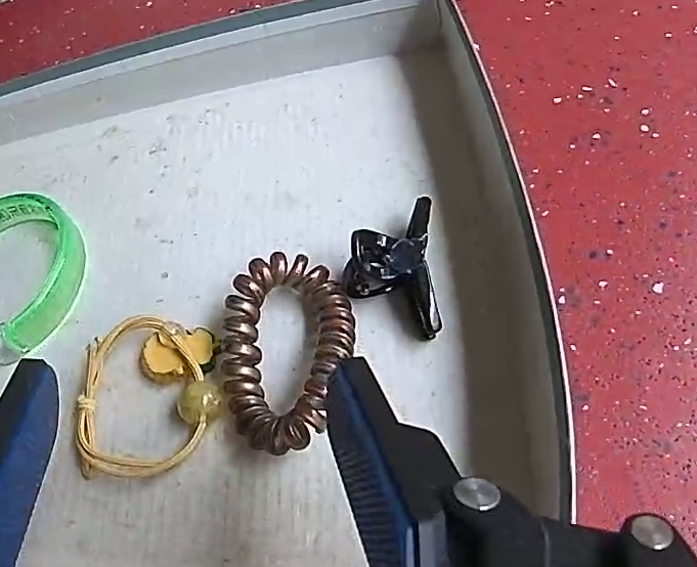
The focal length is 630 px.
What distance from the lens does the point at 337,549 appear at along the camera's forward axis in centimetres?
16.1

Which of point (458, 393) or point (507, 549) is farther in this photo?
point (458, 393)

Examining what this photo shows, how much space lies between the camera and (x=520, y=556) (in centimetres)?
7.4

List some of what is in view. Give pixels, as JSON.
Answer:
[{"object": "brown spiral tie", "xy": [289, 357]}, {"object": "yellow cord tie", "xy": [135, 419]}]

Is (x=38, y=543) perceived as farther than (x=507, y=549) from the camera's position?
Yes

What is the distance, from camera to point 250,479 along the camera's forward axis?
0.17 m

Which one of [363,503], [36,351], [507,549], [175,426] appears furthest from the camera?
[36,351]

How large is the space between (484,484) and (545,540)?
1.4 cm

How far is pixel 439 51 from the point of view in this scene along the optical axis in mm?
248

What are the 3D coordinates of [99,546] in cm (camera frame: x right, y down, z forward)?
(-7.0, 8.2, 16.9)

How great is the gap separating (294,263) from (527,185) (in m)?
0.09

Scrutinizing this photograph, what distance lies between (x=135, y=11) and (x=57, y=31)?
0.186ft

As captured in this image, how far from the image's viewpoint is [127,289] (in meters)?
0.22

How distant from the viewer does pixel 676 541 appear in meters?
0.08

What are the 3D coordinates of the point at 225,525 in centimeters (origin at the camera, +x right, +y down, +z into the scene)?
(-3.2, 7.0, 16.9)

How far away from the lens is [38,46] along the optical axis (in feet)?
1.08

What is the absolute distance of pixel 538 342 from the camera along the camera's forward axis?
15.7cm

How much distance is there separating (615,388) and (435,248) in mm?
74
